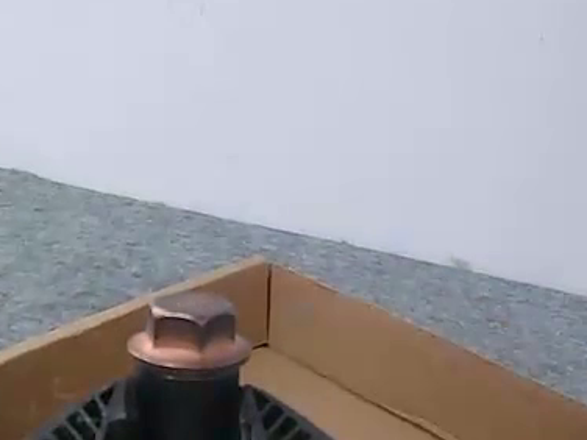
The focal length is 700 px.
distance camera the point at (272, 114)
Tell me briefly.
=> Roughly 42.1 cm.
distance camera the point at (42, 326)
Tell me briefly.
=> Roughly 30.4 cm.
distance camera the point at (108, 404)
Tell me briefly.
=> Roughly 11.3 cm.
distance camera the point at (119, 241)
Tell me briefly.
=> Roughly 39.8 cm.
